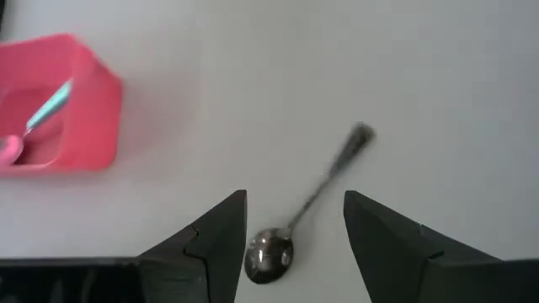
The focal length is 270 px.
To shove the pink bin at (70, 146) toward the middle of the image, which side of it do you press on, right or left?
[A] left
[B] right
A

Counting pixel columns from the left edge, does the pale teal-patterned handle come before the middle column?
[A] yes
[B] no
A

